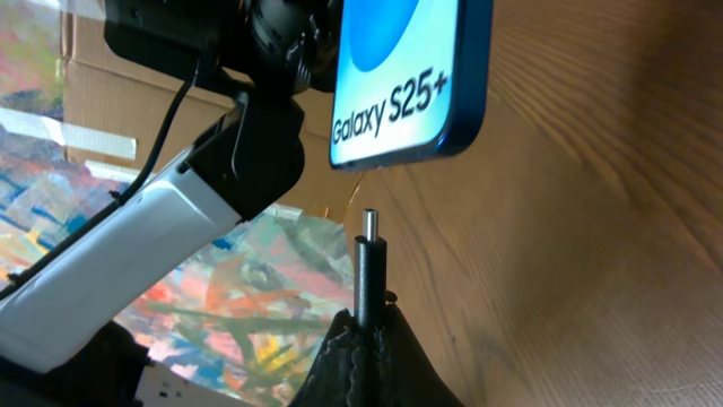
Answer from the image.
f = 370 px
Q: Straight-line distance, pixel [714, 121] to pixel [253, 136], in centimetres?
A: 31.7 cm.
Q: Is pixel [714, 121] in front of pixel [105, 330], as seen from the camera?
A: Yes.
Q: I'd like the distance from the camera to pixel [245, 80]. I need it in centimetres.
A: 23.6 cm.
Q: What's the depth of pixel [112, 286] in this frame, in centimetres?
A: 24.2 cm.
